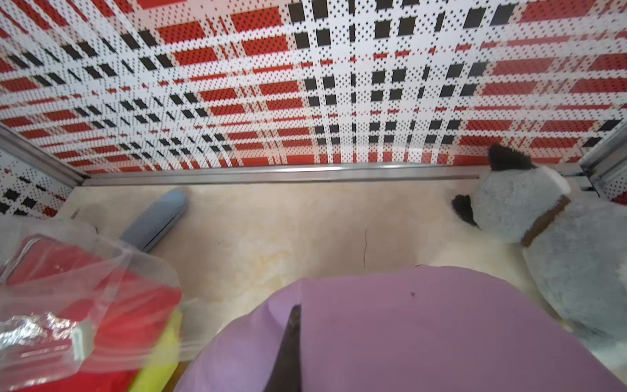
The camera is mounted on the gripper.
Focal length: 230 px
Work out how far pixel <365, 11> is from the camera's viewpoint. I need it in mm. Reply in plain English.
Answer:
The camera is 284 mm from pixel <365, 11>.
Work out how far pixel <263, 134> is from the camera's viewpoint. I need it in mm. Reply in plain English.
Answer:
The camera is 474 mm from pixel <263, 134>.
Work out how far pixel <284, 342> is from the camera's viewpoint. I need it in mm. Reply in plain English.
Answer:
The camera is 73 mm from pixel <284, 342>.
Work out how far pixel <506, 55> is from the camera's viewpoint. I need it in mm. Reply in plain English.
Answer:
The camera is 311 mm from pixel <506, 55>.
Work out how far pixel <488, 9> is from the camera's viewpoint. I need it in mm. Reply in plain English.
Answer:
The camera is 272 mm from pixel <488, 9>.
